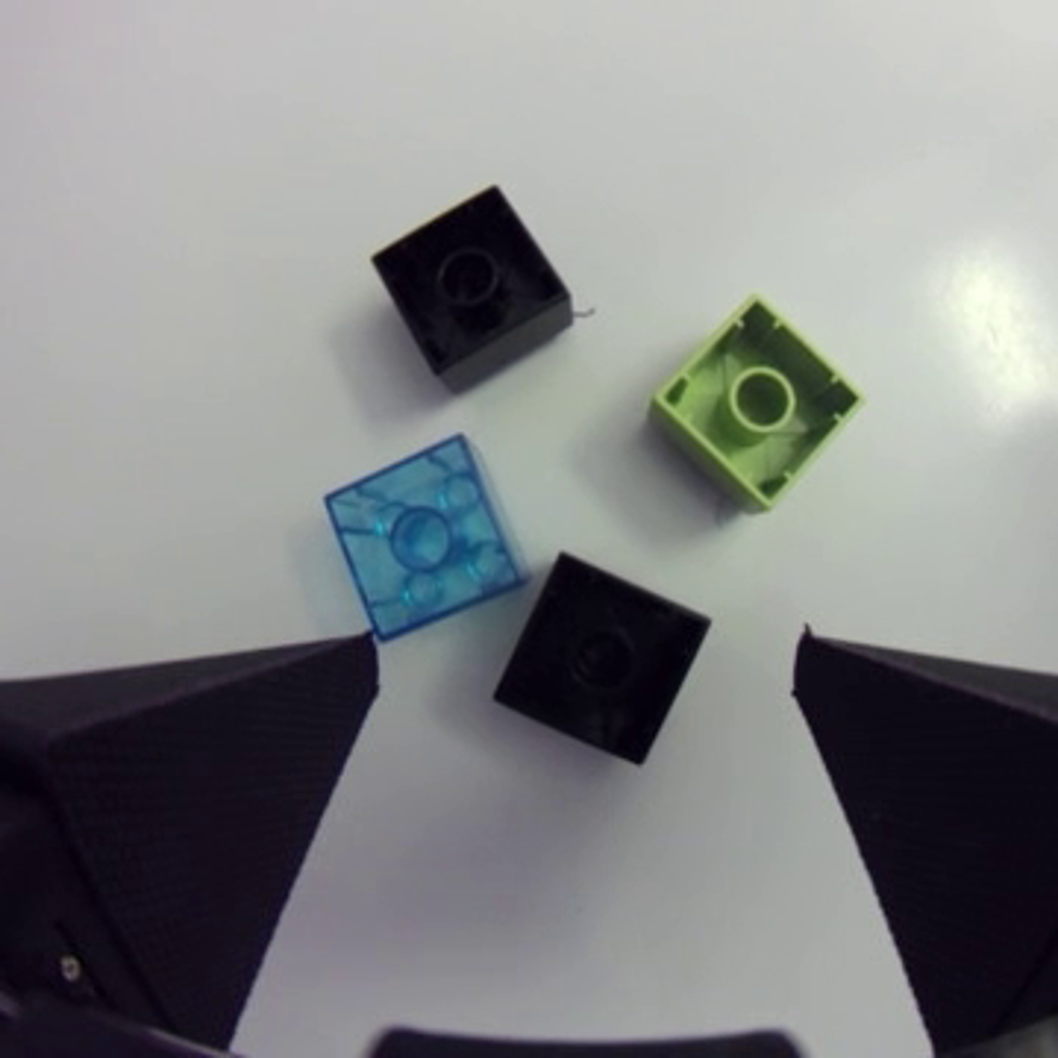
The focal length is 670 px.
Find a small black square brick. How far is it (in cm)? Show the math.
Pixel: (595, 674)
Edges: (567, 734), (636, 584)
Apparent span = sqrt((636 - 567)^2 + (734 - 584)^2) = 165 px
Real span: about 3.2 cm
Distance from the camera = focal length * real span / apparent span = 670 * 3.2 / 165 = 13.0 cm
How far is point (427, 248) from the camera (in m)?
0.14
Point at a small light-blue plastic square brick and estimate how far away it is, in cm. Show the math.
Pixel: (418, 524)
Edges: (392, 465), (453, 611)
Apparent span = sqrt((453 - 392)^2 + (611 - 465)^2) = 158 px
Real span: about 3.1 cm
Distance from the camera = focal length * real span / apparent span = 670 * 3.1 / 158 = 13.1 cm
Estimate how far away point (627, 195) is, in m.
0.15
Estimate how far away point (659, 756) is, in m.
0.14
